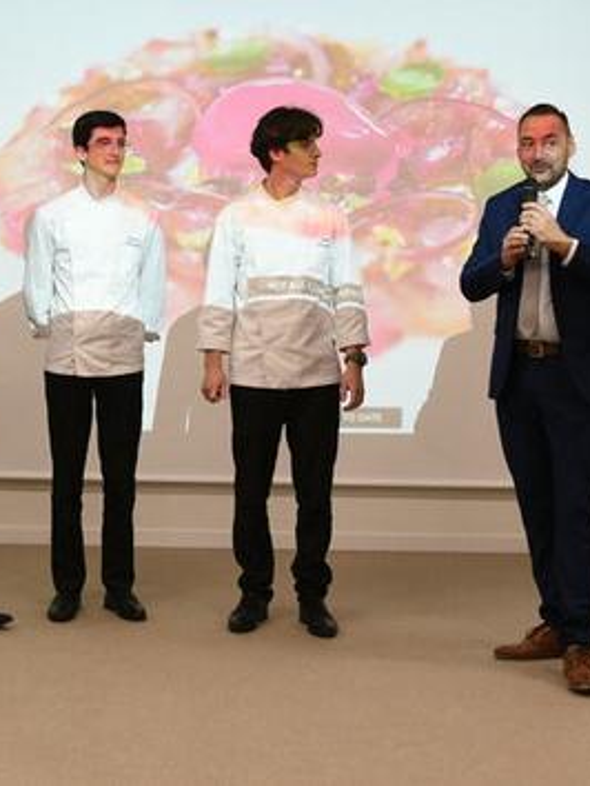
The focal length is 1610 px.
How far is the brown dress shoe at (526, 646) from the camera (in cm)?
516.0
